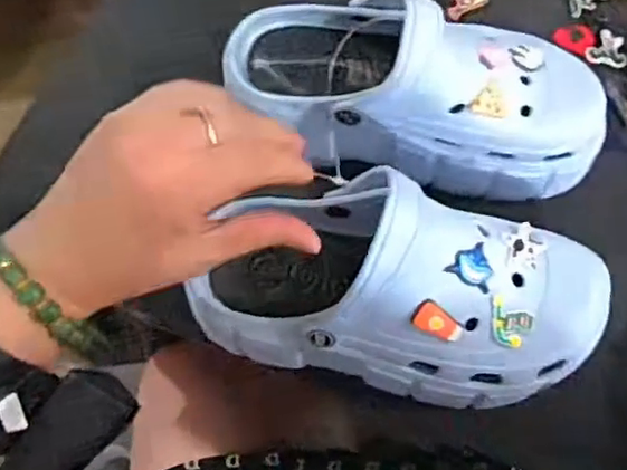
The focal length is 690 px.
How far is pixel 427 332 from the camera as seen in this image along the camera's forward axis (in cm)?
37.2

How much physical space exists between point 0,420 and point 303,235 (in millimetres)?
158

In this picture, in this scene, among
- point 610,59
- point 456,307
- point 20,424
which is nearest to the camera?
point 20,424

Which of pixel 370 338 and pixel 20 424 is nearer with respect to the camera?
pixel 20 424

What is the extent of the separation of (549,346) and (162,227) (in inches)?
8.58

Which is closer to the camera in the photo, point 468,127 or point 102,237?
point 102,237

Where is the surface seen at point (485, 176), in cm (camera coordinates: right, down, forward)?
(11.5, -3.8, 45.4)

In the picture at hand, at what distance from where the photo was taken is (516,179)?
1.492 ft

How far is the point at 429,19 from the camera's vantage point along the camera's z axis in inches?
15.40

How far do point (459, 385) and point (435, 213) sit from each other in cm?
10.3

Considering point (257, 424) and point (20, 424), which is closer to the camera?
point (20, 424)

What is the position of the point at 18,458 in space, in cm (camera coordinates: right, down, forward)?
(-12.9, 9.9, 31.1)

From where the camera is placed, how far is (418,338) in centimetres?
37.7

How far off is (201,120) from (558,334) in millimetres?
224

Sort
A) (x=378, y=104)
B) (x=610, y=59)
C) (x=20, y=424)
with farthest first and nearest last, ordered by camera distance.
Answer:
(x=610, y=59) > (x=378, y=104) > (x=20, y=424)

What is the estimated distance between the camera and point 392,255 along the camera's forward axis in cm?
35.4

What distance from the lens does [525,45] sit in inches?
17.30

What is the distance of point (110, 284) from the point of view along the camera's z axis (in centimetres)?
32.7

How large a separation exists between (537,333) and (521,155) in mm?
121

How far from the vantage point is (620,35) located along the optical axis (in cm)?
52.1

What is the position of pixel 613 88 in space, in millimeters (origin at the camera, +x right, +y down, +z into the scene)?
(225, -110, 509)

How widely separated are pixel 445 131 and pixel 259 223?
0.154 metres

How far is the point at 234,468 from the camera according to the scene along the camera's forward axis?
1.990 feet
